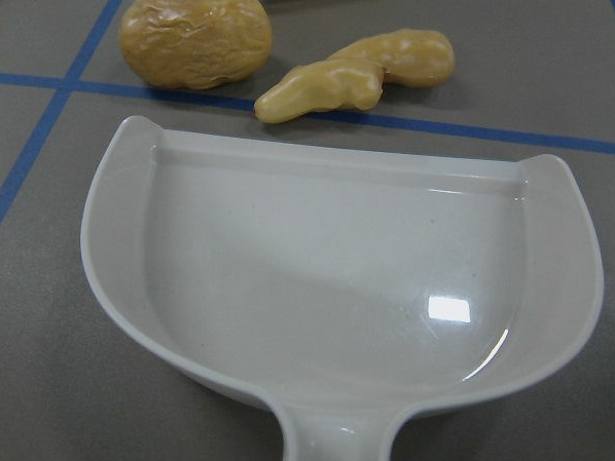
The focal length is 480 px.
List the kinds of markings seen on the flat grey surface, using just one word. Lines
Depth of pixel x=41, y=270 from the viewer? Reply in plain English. 23.7 centimeters from the camera.
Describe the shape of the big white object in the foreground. It is a wide, shallow scoop with a straight far edge, raised sides and a rounded near side that narrows into a neck.
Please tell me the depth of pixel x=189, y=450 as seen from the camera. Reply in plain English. It's about 19.6 centimeters away.
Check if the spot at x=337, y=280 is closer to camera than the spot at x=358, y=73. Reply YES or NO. YES
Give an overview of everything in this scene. A glossy white scoop-shaped object fills the foreground, above a dark grey surface marked with blue lines. Behind it lie a rounded, tan, potato-like object on the left and a pale yellow, knobbly form near the middle.
